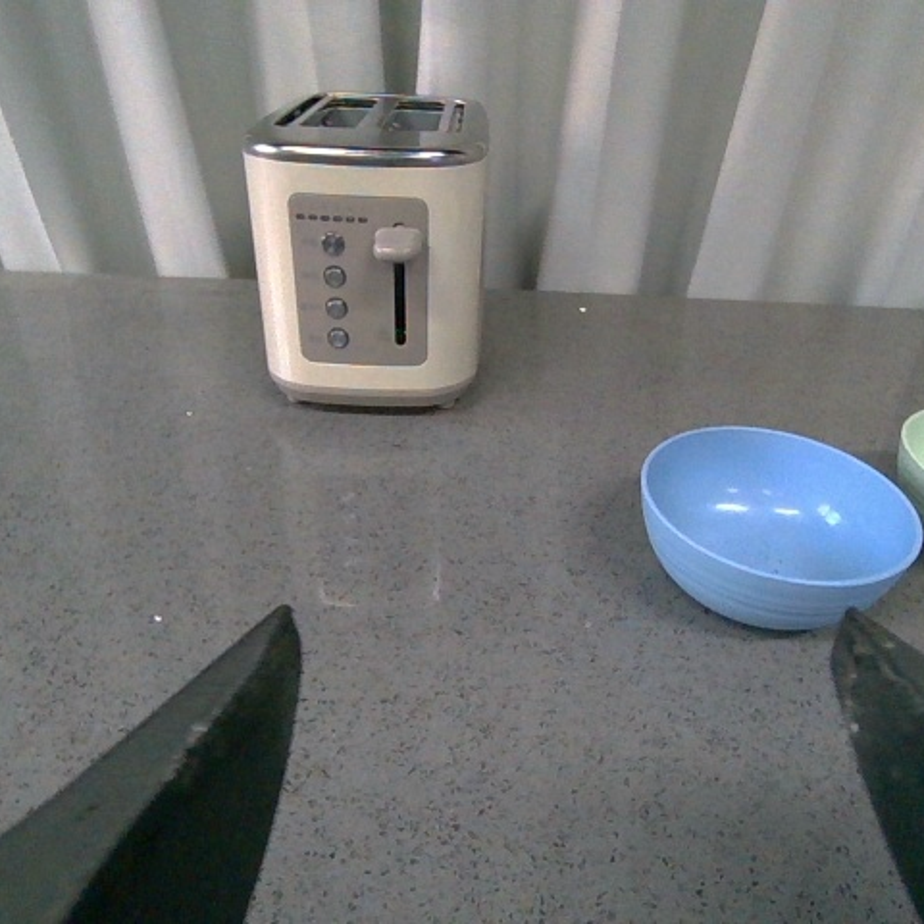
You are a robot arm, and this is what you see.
the blue bowl located at (770,524) width (real): 0.128 m.
the toaster located at (364,181) width across: 0.141 m.
camera-to-toaster located at (364,181) distance: 0.445 m.
